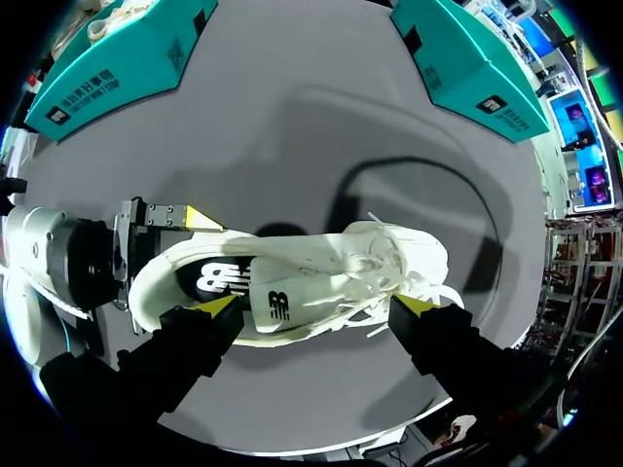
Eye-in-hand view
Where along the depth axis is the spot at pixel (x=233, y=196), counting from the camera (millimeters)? 206 mm or so.
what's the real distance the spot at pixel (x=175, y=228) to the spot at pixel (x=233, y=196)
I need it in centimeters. I'd say 7 cm.
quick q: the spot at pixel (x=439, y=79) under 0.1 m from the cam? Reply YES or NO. NO
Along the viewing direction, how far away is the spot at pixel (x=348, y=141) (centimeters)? That's 23 cm.
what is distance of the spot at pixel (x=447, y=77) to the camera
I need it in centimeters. Looks like 21 cm.
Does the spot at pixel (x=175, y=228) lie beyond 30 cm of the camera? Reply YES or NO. NO
